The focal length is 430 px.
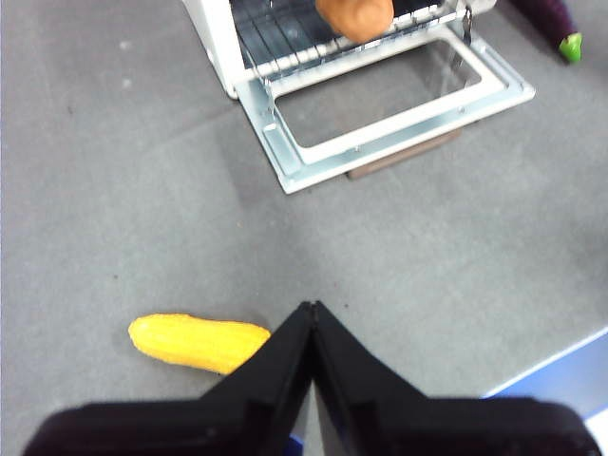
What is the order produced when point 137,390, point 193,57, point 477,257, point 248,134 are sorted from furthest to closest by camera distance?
point 193,57, point 248,134, point 477,257, point 137,390

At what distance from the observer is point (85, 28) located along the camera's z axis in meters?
0.616

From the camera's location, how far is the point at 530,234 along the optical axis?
43.8cm

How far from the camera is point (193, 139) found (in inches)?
20.32

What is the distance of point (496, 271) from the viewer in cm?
42.2

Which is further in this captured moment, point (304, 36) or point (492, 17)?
point (492, 17)

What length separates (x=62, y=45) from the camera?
0.601 meters

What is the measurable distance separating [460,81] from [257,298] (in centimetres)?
36.1

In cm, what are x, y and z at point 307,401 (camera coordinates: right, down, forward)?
(-0.1, 4.5, 11.3)

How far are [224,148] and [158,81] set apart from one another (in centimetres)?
14.6

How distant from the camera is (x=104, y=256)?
0.453 meters

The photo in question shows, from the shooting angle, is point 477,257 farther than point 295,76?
No

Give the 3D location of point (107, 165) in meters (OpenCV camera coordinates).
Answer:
(-0.237, -0.073, 0.505)

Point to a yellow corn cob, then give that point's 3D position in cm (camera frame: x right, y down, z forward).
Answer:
(199, 343), at (-9.4, 9.7, 36.5)

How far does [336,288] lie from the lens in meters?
0.423

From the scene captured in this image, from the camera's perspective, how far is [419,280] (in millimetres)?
422

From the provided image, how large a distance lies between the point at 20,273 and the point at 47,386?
12.6cm

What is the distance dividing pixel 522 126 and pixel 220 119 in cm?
35.4
